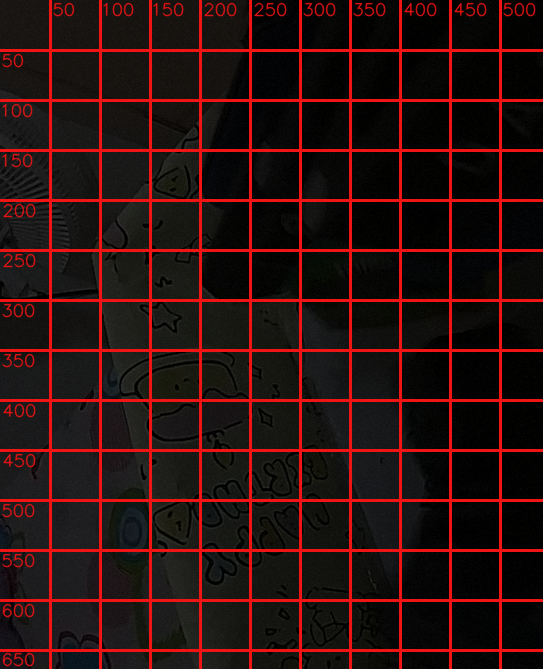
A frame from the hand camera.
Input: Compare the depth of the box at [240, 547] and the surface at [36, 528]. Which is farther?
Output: the surface at [36, 528]
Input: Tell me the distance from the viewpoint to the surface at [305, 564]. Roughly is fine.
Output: 17 cm
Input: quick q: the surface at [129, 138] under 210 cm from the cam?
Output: yes
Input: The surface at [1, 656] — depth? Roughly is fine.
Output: 39 cm
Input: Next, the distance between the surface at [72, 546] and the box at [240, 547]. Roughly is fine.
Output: 26 cm
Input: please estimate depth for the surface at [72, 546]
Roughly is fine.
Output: 37 cm
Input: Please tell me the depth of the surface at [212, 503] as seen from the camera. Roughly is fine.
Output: 17 cm
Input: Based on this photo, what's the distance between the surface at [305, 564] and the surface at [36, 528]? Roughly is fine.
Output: 31 cm
